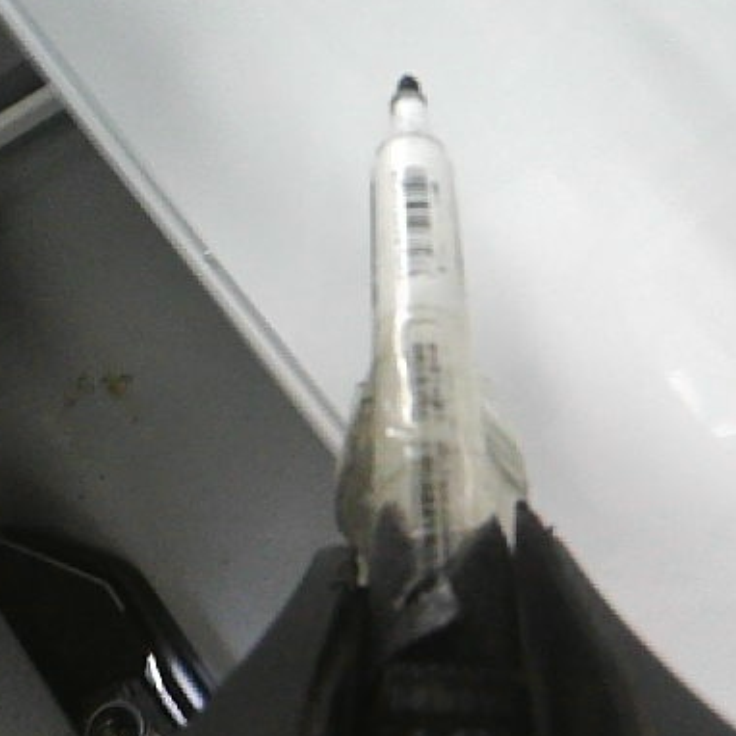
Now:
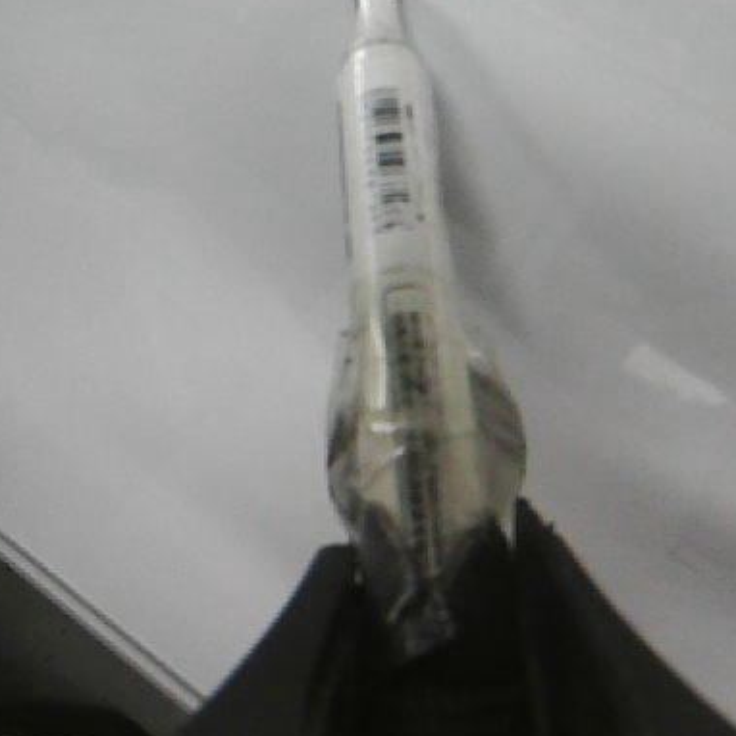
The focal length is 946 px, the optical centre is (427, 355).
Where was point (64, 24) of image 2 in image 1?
out of view
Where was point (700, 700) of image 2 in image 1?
on the gripper
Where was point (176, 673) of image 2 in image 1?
hidden
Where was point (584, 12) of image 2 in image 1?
out of view
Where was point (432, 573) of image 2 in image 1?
on the gripper
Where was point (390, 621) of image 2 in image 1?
on the gripper
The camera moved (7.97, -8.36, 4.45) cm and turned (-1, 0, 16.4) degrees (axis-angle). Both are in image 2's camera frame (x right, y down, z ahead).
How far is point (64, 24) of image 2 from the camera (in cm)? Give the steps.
Same point in image 1: out of view, so can't triangulate
Estimated depth ≈ 21.2 cm
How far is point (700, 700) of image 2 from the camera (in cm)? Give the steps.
Same point in image 1: it moves with the camera, so can't triangulate
Estimated depth ≈ 7.7 cm
